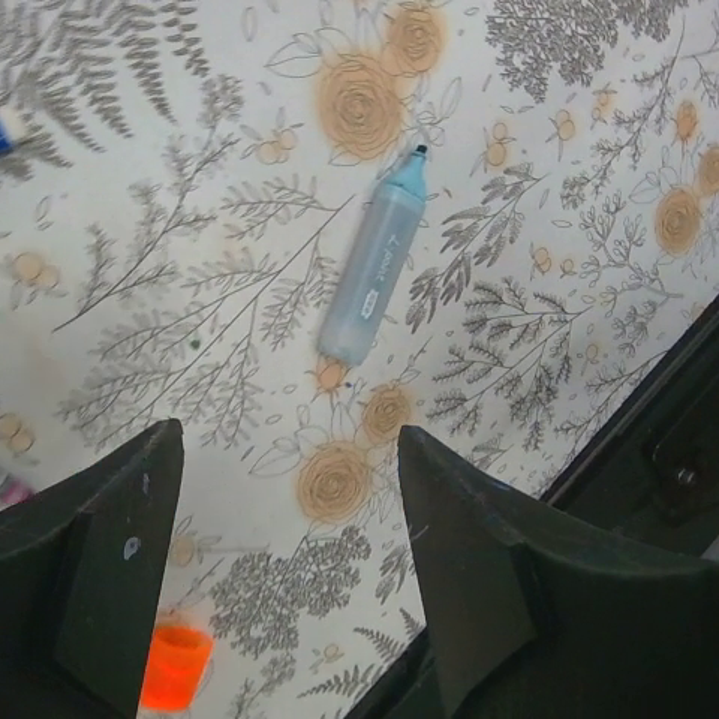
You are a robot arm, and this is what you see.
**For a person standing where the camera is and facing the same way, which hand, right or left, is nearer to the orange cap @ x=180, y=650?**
left

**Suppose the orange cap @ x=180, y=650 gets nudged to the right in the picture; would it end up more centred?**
yes

